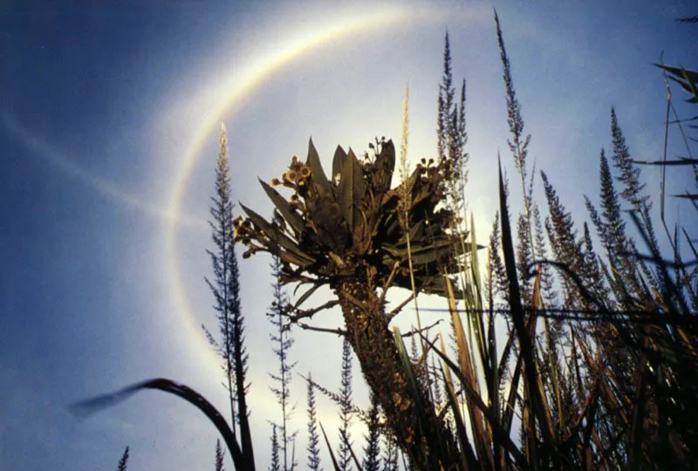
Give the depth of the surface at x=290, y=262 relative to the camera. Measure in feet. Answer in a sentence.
The image puts the surface at x=290, y=262 at a depth of 5.9 ft.
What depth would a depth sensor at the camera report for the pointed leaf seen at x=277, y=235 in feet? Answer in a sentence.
The pointed leaf seen at x=277, y=235 sits 6.0 ft from the camera.
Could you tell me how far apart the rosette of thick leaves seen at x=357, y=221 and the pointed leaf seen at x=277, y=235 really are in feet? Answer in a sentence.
Between the rosette of thick leaves seen at x=357, y=221 and the pointed leaf seen at x=277, y=235, the distance is 1.0 ft.
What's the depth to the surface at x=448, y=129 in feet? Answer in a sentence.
In camera coordinates, the surface at x=448, y=129 has a depth of 3.3 ft.
